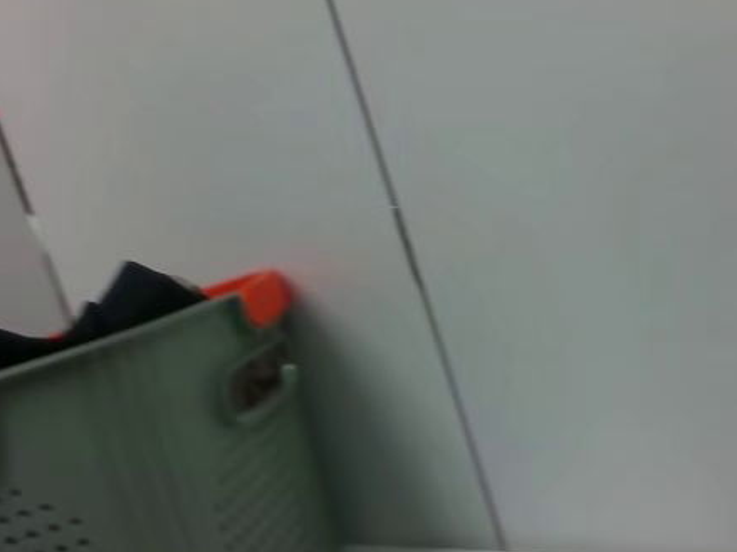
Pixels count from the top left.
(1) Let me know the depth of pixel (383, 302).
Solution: 0.649 m.
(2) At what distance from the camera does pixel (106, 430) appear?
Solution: 0.469 m.
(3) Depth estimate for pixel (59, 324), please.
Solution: 0.882 m.
